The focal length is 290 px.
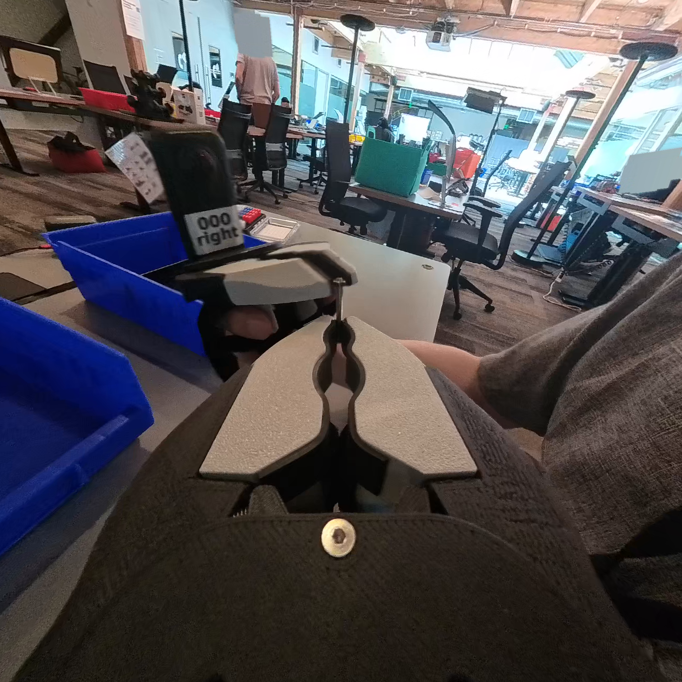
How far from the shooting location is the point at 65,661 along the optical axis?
0.040 m

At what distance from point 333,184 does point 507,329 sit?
68.73 inches

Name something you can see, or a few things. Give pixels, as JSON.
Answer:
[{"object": "thin metal screw", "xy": [339, 301]}]

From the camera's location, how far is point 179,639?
3.9 cm

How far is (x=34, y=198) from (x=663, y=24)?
8082 mm

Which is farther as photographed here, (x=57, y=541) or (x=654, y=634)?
(x=57, y=541)

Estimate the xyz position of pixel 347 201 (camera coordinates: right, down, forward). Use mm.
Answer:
(60, -1202, 2461)

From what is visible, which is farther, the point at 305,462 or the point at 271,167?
the point at 271,167

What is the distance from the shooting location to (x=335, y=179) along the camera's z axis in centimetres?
228.0

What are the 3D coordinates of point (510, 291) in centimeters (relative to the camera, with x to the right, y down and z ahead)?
(161.5, -46.9, 273.0)

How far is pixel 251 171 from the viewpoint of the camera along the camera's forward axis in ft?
14.598

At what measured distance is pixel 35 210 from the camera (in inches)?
95.26

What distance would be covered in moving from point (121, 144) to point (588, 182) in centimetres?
594.4

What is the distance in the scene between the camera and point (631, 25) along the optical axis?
4224mm

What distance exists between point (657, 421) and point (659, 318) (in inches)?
3.19

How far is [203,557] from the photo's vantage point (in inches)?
1.85

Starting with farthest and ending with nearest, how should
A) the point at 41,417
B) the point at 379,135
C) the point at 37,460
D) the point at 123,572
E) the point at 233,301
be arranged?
1. the point at 379,135
2. the point at 41,417
3. the point at 37,460
4. the point at 233,301
5. the point at 123,572

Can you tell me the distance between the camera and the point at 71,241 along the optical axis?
1.361 feet
